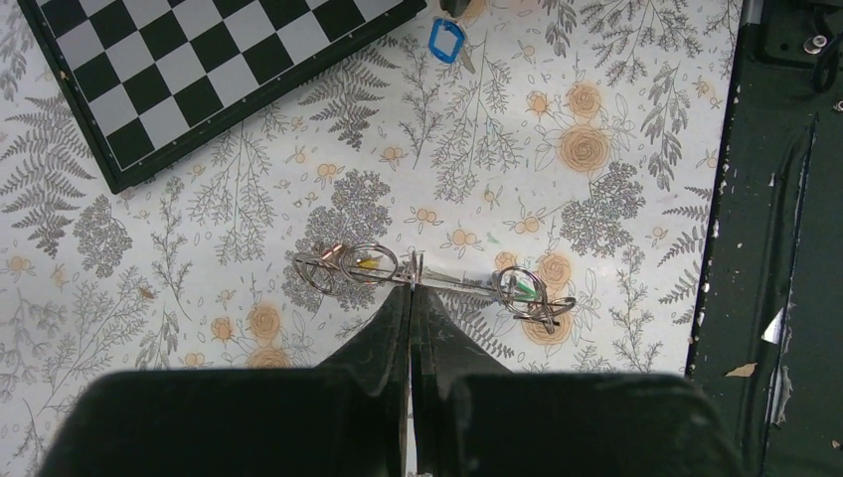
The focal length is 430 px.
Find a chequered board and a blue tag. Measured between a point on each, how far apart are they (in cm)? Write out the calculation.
Chequered board: at (168, 60), depth ≈ 37.3 cm
Blue tag: at (446, 42), depth ≈ 37.3 cm
Offset in the image plane ≈ 24.6 cm
Depth offset = 37.3 − 37.3 = 0.0 cm
Total distance = √(offset in the image plane² + depth offset²) = √(24.6² + 0.0²) = 24.6 cm
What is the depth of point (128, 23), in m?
0.38
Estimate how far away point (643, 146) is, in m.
0.35
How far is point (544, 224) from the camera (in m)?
0.35
